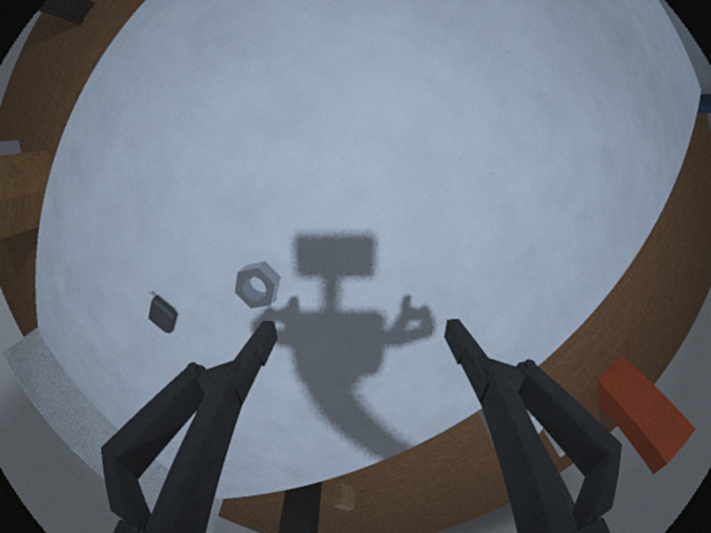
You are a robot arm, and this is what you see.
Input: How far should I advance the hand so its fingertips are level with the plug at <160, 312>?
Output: Measured along the approach axis, the fingertips are short of the plug at <160, 312> by 7.1 cm.
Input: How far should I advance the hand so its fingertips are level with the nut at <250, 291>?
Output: Measured along the approach axis, the fingertips are short of the nut at <250, 291> by 7.6 cm.
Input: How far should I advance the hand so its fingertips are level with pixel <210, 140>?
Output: Measured along the approach axis, the fingertips are short of pixel <210, 140> by 8.4 cm.
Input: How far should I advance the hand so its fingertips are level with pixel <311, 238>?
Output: Measured along the approach axis, the fingertips are short of pixel <311, 238> by 8.5 cm.
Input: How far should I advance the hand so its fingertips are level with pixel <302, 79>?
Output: Measured along the approach axis, the fingertips are short of pixel <302, 79> by 8.6 cm.
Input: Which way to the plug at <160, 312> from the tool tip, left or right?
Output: The side of the gripper that the plug at <160, 312> is on is the left.
